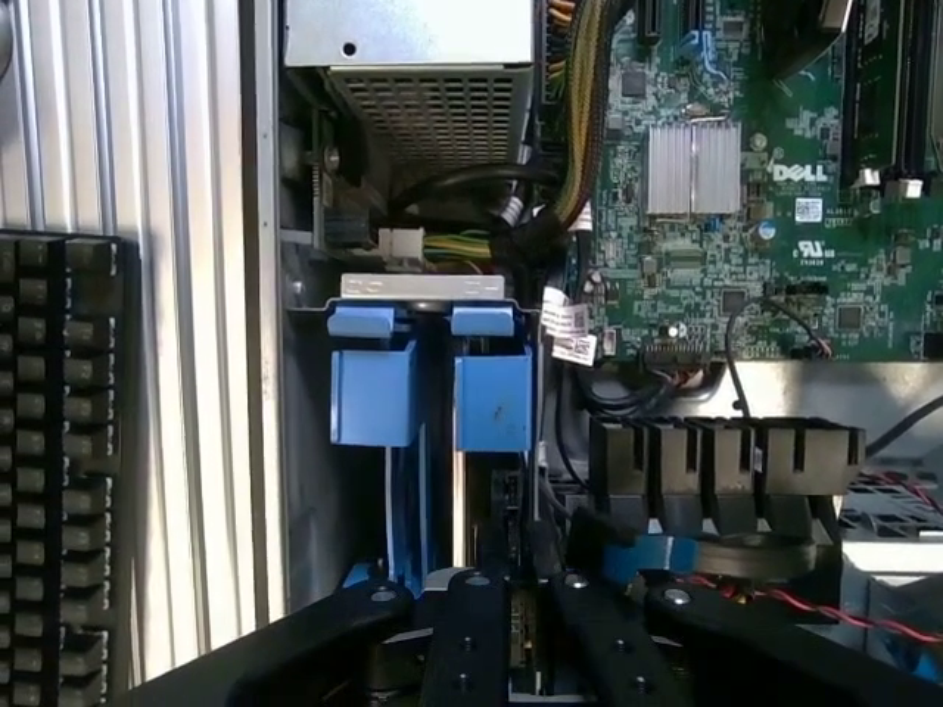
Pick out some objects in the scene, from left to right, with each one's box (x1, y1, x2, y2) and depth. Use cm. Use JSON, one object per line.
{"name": "silver heat sink", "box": [286, 0, 535, 175], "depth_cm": 15.5}
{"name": "black cable bundle", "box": [388, 163, 558, 217], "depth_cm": 21.4}
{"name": "black cable bundle", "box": [573, 368, 673, 418], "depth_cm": 28.4}
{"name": "green circuit board", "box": [583, 0, 943, 362], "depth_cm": 28.7}
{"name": "silver heat sink", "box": [645, 122, 741, 217], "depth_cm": 27.7}
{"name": "black cable bundle", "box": [723, 298, 831, 418], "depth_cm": 26.3}

